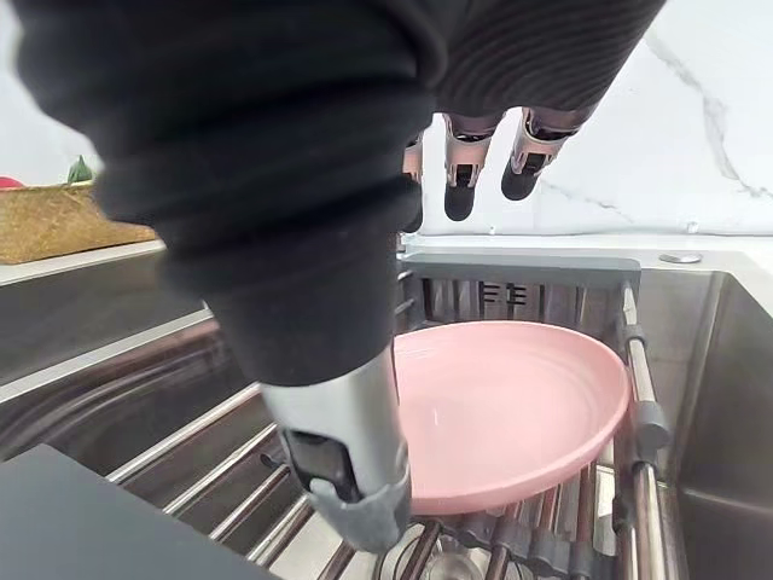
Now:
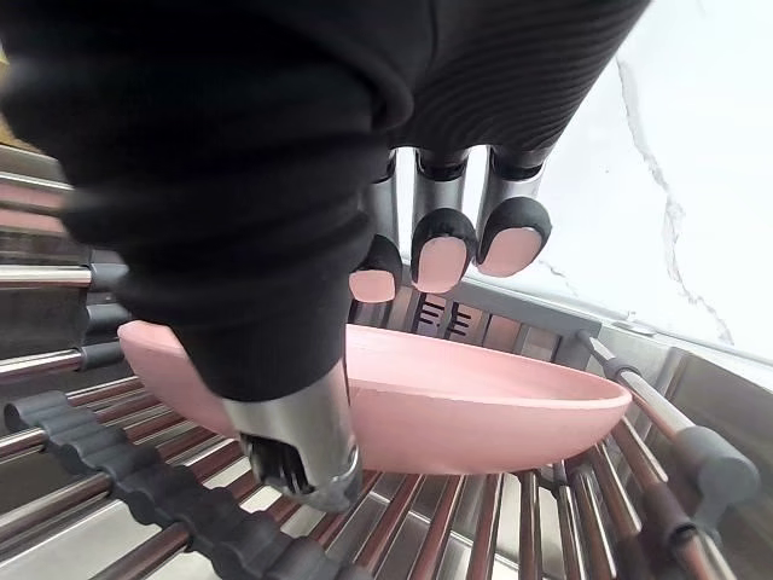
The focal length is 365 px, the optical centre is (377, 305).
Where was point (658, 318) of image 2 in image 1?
[722, 221]
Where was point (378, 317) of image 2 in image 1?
[449, 306]
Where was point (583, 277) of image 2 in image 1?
[634, 202]
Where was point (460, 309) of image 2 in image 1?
[516, 285]
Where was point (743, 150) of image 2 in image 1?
[772, 24]
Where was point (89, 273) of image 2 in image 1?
hidden
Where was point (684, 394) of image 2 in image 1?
[723, 317]
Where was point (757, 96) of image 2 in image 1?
out of view
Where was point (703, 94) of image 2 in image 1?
out of view
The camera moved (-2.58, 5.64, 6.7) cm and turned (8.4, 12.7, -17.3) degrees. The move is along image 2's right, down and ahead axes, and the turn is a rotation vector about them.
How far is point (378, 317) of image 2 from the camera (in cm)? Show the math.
Match in image 1: (449, 306)
Lens distortion: small
With the camera's turn undone = (449, 306) rotated by (-8.4, -12.7, 17.3) degrees = (357, 368)
Disparity in y = 368 − 317 = 51 px
Pixels from centre = 368 − 305 = 63 px
Depth = (focal length × move down − pixels from centre × move ahead) / disparity = (365 × 5.64 − 63 × 6.7) / 51 = (2058.6 − 422.1) / 51 = 1636.5 / 51 = 32.1 cm
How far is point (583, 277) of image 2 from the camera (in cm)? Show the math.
Match in image 1: (634, 202)
Lens distortion: small
With the camera's turn undone = (634, 202) rotated by (-8.4, -12.7, 17.3) degrees = (534, 324)
Disparity in x = 534 − 583 = -49 px
Pixels from centre = 534 − 377 = 157 px
Depth = (focal length × move right − pixels from centre × move ahead) / disparity = (365 × (-2.58) − 157 × 6.7) / (-49) = (-941.7 − 1051.9) / (-49) = -1993.6 / (-49) = 40.7 cm
